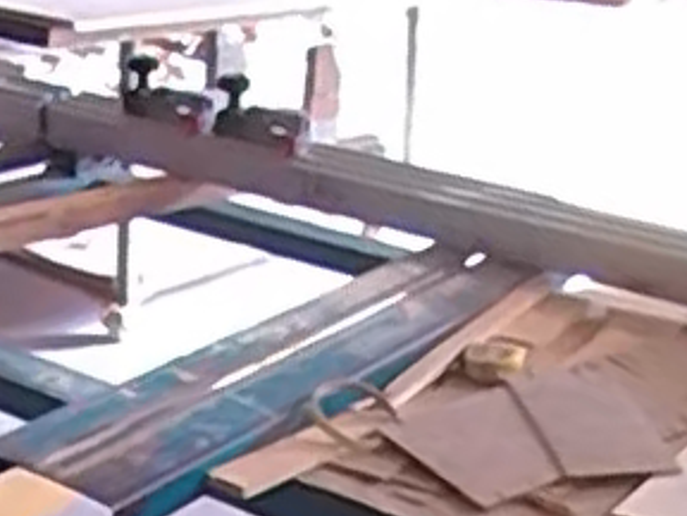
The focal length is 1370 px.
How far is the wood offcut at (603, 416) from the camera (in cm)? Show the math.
Edges: (508, 382), (676, 468)
Physical span ~ 16.5 cm
Span in the image = sqrt((676 - 508)**2 + (468 - 382)**2) = 189 px
Distance = focal length * physical span / span in the image = 1370 * 16.5 / 189 = 119.6 cm
